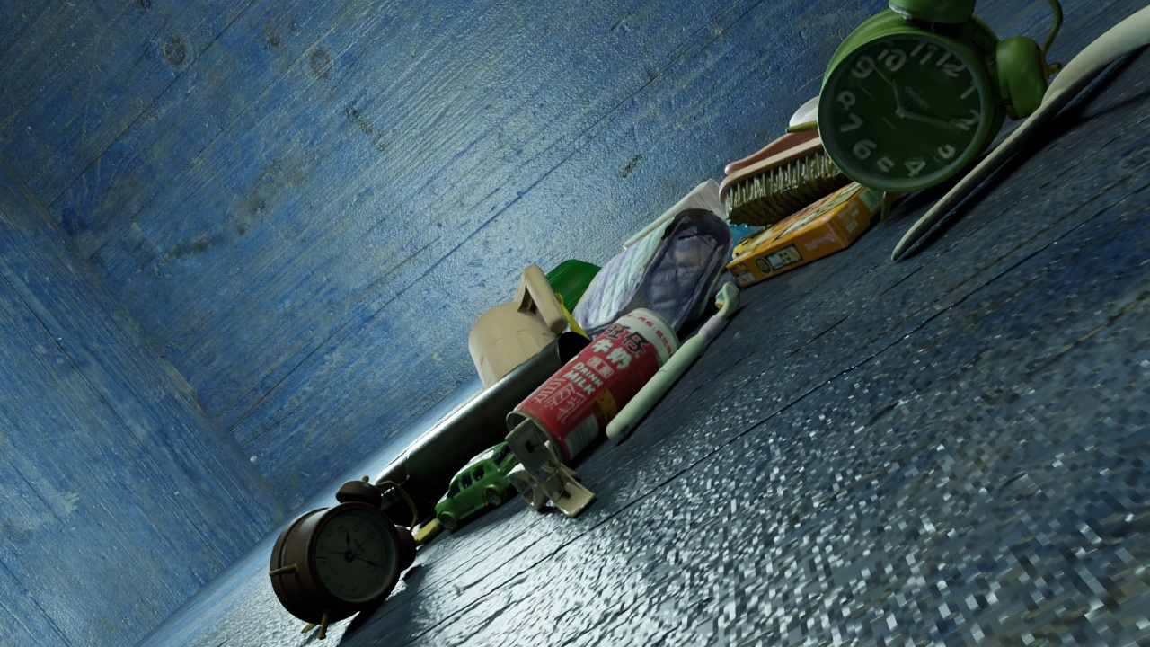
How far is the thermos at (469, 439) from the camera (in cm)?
68.8
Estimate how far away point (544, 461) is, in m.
0.468
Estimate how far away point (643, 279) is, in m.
0.751
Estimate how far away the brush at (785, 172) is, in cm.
72.5
